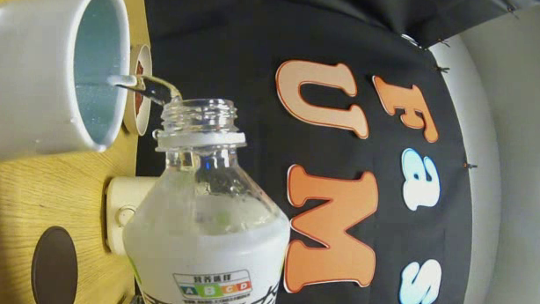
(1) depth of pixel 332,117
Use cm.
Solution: 83.7 cm.
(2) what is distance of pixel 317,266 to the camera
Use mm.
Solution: 657 mm.
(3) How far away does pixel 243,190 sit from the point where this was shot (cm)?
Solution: 9.1 cm.
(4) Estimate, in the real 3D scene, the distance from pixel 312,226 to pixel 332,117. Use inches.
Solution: 14.4 in.
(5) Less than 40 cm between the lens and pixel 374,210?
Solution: No.
